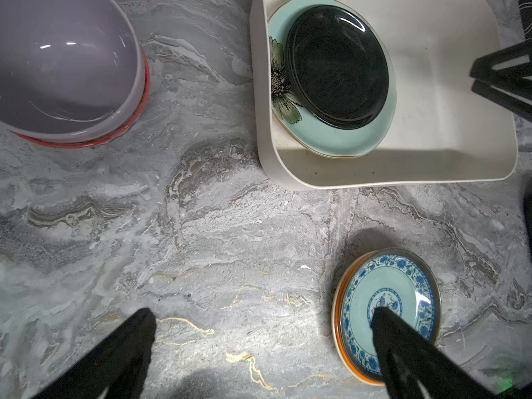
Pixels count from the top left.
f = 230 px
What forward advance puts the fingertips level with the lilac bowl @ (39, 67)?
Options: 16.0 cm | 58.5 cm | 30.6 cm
16.0 cm
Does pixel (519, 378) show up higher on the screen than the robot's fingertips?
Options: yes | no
no
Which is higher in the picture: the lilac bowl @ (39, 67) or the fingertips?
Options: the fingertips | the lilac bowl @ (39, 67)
the lilac bowl @ (39, 67)
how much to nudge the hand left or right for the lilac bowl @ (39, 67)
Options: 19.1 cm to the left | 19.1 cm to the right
19.1 cm to the left
